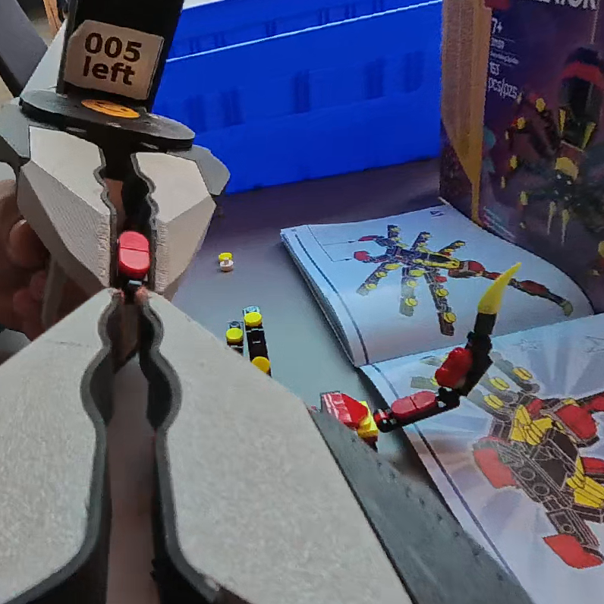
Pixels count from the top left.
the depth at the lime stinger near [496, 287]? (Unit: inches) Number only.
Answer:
8.8
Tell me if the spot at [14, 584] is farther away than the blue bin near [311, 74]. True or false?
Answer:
false
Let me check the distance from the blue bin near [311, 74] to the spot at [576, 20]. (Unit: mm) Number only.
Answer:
184
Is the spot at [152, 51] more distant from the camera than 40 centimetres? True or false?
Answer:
false
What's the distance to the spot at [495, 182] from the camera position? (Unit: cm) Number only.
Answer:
36.0
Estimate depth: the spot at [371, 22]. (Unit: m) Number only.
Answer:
0.415
